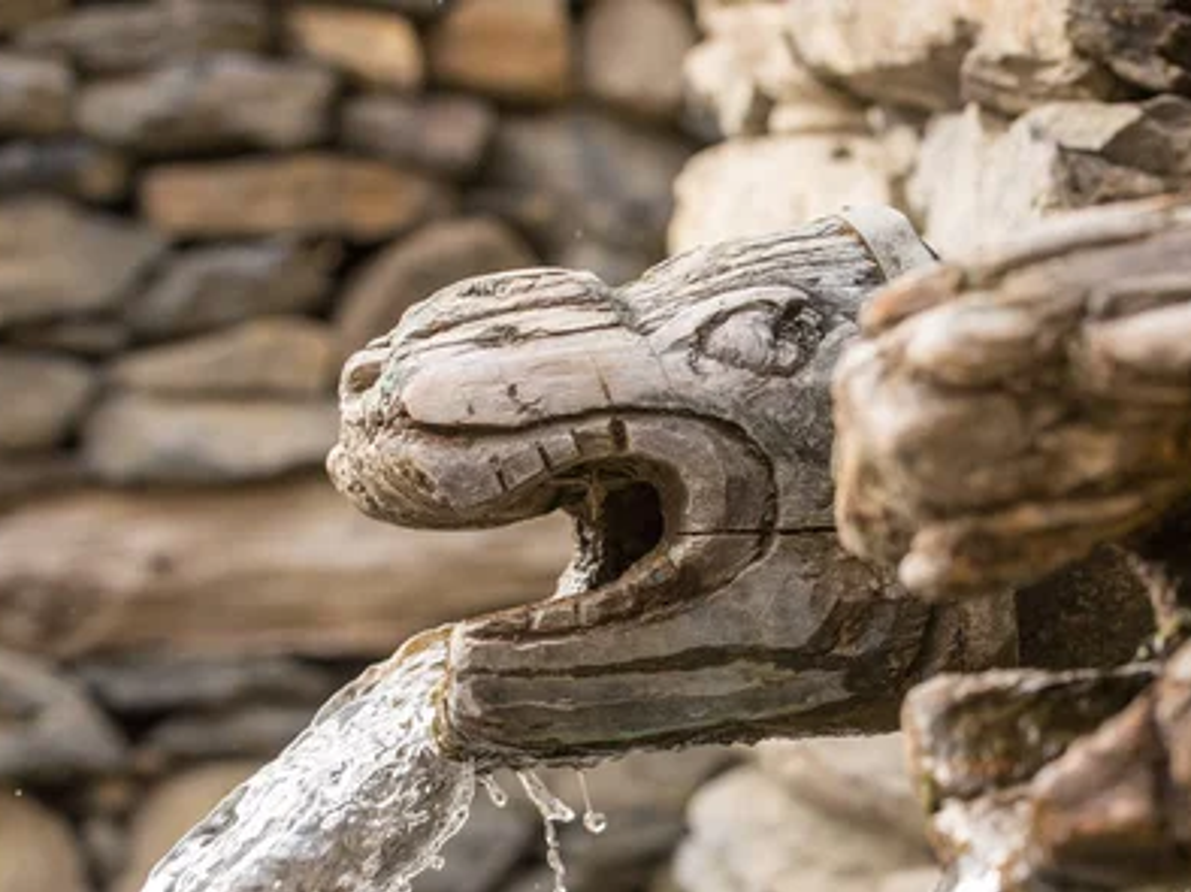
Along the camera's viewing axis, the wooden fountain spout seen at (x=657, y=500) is 1.48 m out.
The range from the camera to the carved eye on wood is 1.40 m.
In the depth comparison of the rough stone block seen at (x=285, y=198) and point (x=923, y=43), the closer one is point (x=923, y=43).
